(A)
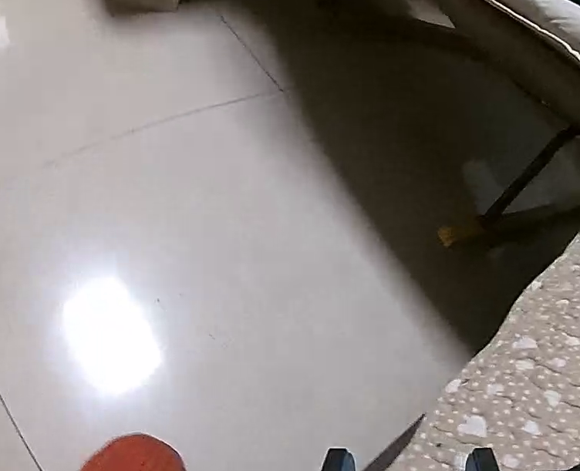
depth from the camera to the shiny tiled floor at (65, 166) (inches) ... 23.7
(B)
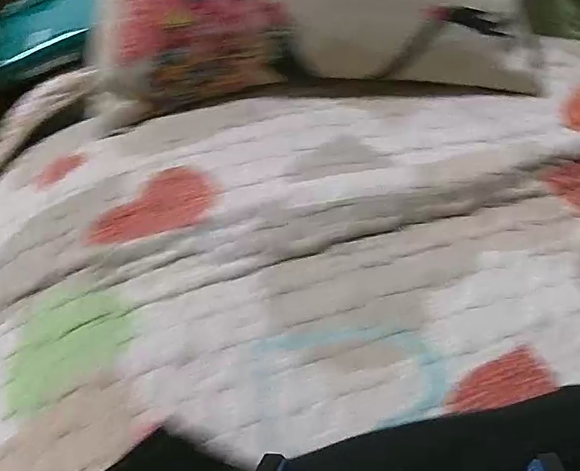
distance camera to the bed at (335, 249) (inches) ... 10.9
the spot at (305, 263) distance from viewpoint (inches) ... 10.8
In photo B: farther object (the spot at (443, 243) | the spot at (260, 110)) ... spot at (260, 110)
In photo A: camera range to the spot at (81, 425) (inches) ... 17.6
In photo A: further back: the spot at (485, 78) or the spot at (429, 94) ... spot at (485, 78)
